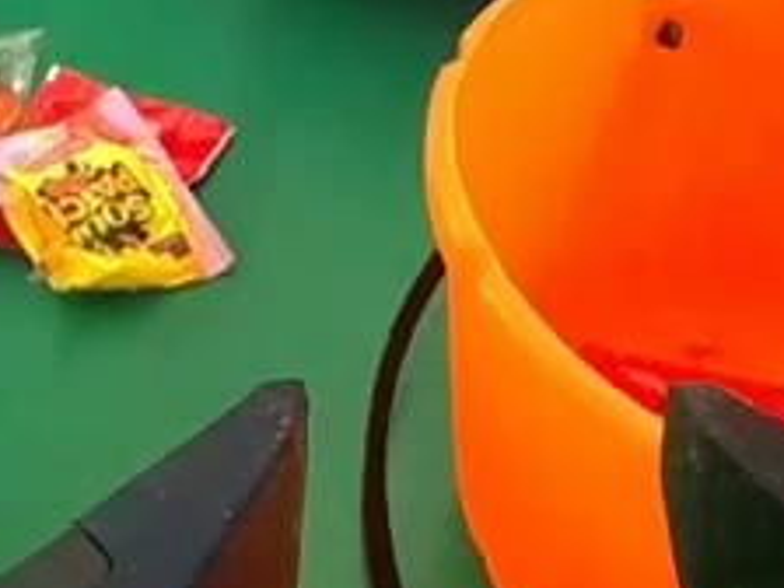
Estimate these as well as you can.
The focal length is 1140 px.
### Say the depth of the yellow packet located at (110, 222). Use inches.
14 in

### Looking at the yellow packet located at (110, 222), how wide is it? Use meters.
0.06 m

